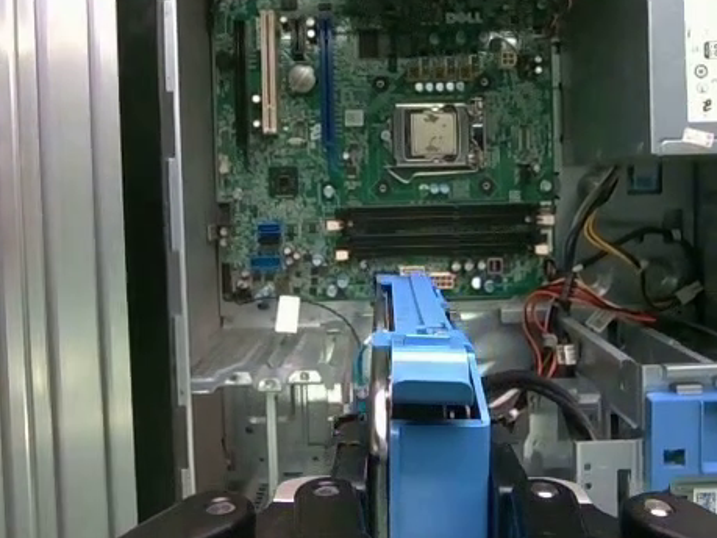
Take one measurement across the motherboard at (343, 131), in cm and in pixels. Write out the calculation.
True span ≈ 24.4 cm
Endpoints: (215, 133), (553, 129)
Apparent span = √((553 − 215)² + (133 − 129)²) = 338 px
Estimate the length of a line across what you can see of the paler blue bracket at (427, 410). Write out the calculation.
True span ≈ 2.0 cm
Endpoints: (392, 414), (486, 406)
Apparent span = √((486 − 392)² + (414 − 406)²) = 94 px
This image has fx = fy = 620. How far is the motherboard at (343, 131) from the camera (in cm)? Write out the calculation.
Depth = focal length × true span ÷ apparent span = 620 × 24.4 ÷ 338 = 44.8 cm
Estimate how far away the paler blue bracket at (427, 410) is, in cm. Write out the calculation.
Depth = focal length × true span ÷ apparent span = 620 × 2.0 ÷ 94 = 13.2 cm
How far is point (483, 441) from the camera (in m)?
0.128
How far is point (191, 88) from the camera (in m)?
0.394
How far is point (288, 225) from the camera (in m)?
0.448
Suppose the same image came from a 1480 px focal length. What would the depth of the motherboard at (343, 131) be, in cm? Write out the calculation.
Depth = focal length × true span ÷ apparent span = 1480 × 24.4 ÷ 338 = 106.8 cm
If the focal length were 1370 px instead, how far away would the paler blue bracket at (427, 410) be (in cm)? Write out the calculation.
Depth = focal length × true span ÷ apparent span = 1370 × 2.0 ÷ 94 = 29.1 cm
